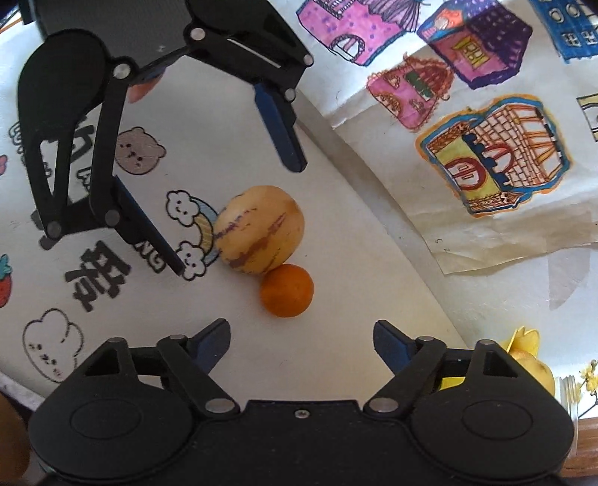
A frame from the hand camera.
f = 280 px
Input: Range to the point at (401, 185)? Tell me briefly.
Output: Measured from the camera, the point at (401, 185) is 0.212 m away.
Input: Compute the depth of the point at (444, 110) in camera coordinates. Tell me briefly.
Output: From the viewpoint of this photo, the point at (444, 110) is 0.149 m away.
Input: Please determine whether the point at (99, 249) is closer to the camera than the point at (243, 305).
Output: Yep.
Input: From this vantage point, how far off is the point at (333, 28)? Tell me briefly.
Output: The distance between the lens and the point at (333, 28) is 0.147 m.
Input: Now find how far the point at (401, 185) is from the point at (243, 305). Tell me briefly.
Output: The point at (243, 305) and the point at (401, 185) are 0.152 m apart.
